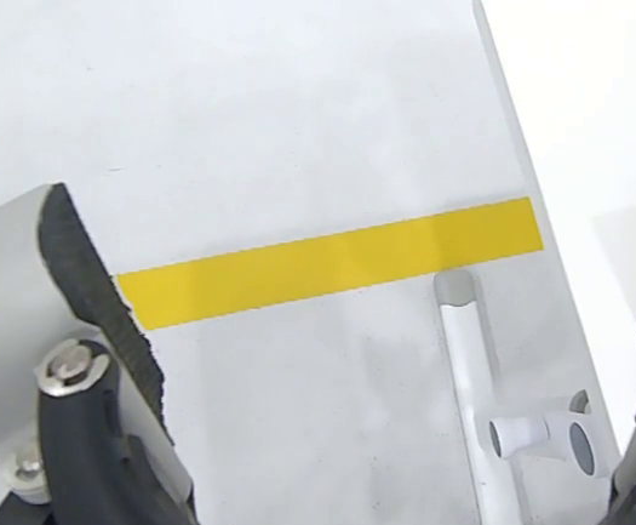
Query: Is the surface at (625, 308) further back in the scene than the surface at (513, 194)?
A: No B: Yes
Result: A
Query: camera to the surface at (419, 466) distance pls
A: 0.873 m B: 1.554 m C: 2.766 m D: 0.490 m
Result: A
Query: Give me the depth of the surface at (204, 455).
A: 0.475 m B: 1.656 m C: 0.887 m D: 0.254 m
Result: C
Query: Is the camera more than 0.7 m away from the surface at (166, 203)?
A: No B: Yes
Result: B
